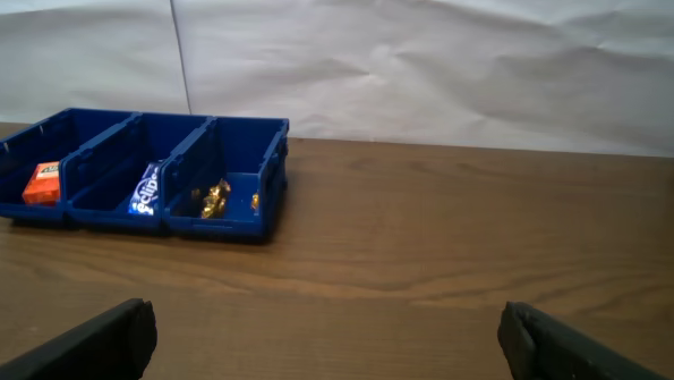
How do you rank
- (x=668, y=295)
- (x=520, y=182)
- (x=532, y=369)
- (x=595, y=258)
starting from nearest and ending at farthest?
1. (x=532, y=369)
2. (x=668, y=295)
3. (x=595, y=258)
4. (x=520, y=182)

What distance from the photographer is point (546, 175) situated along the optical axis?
0.544m

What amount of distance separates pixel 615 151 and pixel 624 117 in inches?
2.28

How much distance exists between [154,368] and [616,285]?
1.334 feet

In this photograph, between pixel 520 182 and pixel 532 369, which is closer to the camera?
pixel 532 369

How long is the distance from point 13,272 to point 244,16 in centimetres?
41.3

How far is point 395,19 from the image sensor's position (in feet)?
1.705

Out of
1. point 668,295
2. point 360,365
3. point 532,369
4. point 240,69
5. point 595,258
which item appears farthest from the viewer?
point 240,69

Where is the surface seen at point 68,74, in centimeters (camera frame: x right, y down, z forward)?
(-43.5, -18.7, 58.8)

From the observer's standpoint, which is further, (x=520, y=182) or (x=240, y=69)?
(x=240, y=69)

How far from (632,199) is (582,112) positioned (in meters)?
0.154

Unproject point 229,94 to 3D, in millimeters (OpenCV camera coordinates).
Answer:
(-172, -151, 587)

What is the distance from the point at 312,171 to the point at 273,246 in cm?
16.9

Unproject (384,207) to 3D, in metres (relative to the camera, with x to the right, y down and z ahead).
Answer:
(0.058, 0.021, 0.453)

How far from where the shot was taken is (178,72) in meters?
0.572

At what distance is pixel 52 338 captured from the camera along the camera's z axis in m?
0.278

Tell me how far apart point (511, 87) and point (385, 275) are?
1.243 ft

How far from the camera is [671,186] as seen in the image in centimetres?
52.7

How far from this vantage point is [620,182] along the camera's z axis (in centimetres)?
53.1

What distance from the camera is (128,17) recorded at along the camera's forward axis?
21.14 inches

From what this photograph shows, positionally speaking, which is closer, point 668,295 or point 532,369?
point 532,369

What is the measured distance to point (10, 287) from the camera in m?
0.321

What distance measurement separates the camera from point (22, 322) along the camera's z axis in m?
0.289
